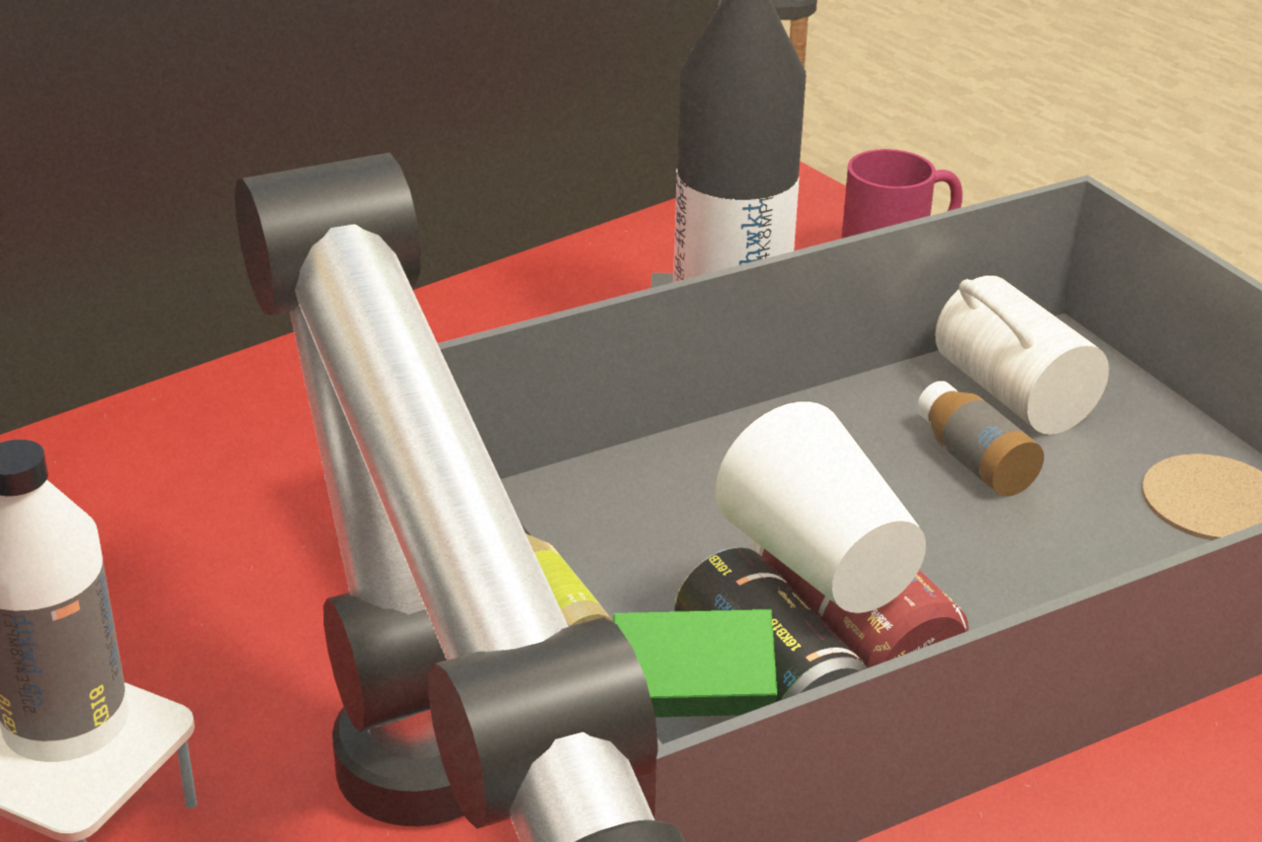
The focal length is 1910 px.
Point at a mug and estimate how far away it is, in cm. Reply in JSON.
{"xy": [1021, 354], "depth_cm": 134.8}
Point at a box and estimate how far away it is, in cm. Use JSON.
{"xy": [704, 660], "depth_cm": 104.4}
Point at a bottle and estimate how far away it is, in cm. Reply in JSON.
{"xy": [981, 439], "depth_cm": 130.0}
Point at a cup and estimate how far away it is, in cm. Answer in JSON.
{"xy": [820, 507], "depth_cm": 106.3}
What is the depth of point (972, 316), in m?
1.389
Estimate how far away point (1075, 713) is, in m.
1.086
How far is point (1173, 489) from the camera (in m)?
1.312
